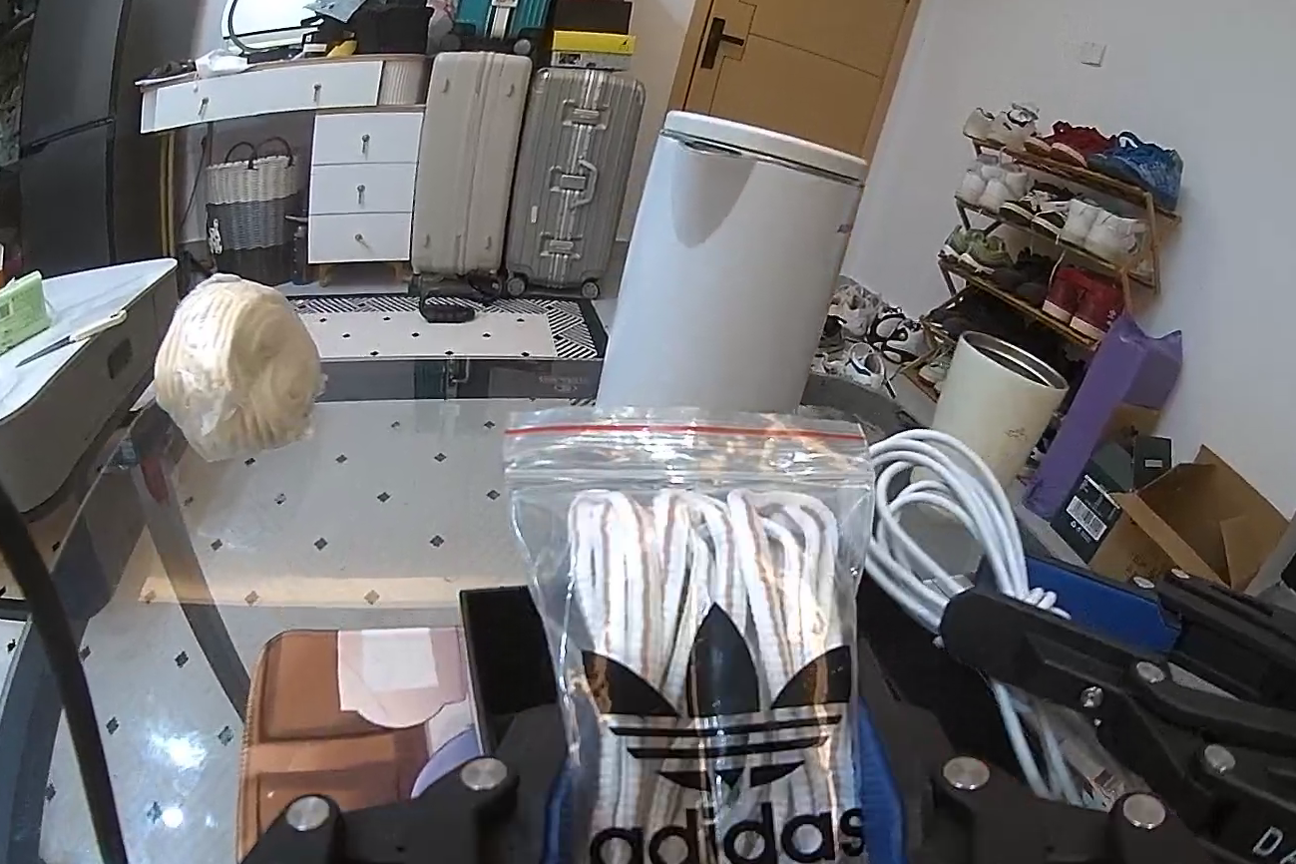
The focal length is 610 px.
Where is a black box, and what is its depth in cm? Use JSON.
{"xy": [573, 12], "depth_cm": 138.8}
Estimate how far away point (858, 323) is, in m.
2.054
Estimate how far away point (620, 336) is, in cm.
39.4
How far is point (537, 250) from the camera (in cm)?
173.5
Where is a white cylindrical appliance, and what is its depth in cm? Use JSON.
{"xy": [744, 218], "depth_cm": 31.7}
